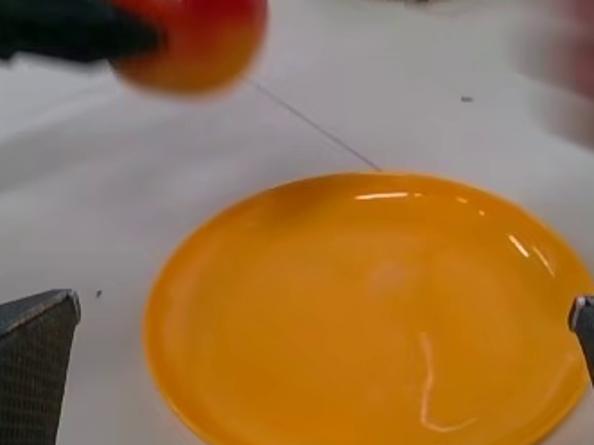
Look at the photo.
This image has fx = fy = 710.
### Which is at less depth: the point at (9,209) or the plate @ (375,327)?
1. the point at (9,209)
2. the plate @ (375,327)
2. the plate @ (375,327)

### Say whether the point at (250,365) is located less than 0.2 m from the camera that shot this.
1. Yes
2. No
2. No

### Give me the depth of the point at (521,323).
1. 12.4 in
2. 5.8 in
1. 12.4 in

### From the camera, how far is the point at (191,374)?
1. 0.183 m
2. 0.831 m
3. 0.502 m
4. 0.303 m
4. 0.303 m

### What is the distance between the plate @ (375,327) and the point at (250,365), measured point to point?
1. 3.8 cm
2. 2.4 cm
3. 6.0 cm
3. 6.0 cm

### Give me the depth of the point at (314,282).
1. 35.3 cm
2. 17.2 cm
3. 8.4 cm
1. 35.3 cm

